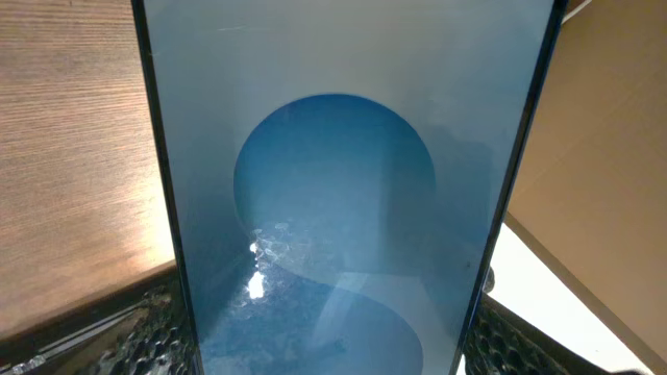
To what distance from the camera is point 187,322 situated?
83 millimetres

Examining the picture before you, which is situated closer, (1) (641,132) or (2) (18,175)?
(2) (18,175)

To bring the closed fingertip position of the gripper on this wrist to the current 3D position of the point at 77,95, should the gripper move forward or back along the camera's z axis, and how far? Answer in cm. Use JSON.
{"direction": "forward", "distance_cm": 9.8}

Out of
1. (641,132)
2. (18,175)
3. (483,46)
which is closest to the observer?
(483,46)

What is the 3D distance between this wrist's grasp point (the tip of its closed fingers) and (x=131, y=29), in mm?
190

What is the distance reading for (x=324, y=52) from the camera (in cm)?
6.4

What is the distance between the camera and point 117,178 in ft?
0.830

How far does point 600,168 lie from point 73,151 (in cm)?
84.0

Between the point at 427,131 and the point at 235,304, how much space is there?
0.206 ft

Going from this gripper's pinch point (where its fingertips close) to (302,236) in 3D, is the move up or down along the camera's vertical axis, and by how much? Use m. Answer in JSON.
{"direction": "up", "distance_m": 0.022}

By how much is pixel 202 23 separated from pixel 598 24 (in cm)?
81.8

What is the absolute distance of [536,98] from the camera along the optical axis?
0.067 metres

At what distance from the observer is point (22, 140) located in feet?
0.631

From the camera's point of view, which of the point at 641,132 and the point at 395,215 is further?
the point at 641,132

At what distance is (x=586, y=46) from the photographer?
0.647 metres

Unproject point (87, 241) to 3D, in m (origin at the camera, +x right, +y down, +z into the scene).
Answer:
(-0.207, 0.044, 0.280)

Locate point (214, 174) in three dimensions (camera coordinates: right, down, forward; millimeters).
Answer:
(-26, -3, 72)

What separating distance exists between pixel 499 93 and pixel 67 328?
43.7cm

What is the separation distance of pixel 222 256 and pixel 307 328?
0.031 metres

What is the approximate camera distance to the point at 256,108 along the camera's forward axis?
0.222 ft

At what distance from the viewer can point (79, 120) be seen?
204 millimetres

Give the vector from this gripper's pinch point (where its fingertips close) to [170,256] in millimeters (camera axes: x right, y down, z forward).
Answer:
(-182, 43, 281)

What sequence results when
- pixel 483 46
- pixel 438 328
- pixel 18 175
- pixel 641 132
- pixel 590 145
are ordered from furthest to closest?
1. pixel 590 145
2. pixel 641 132
3. pixel 18 175
4. pixel 438 328
5. pixel 483 46

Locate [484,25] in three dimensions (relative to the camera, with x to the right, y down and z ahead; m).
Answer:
(0.027, -0.030, 0.061)

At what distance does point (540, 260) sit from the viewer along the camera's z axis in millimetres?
790

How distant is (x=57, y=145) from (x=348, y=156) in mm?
221

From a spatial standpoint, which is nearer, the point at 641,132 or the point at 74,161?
the point at 74,161
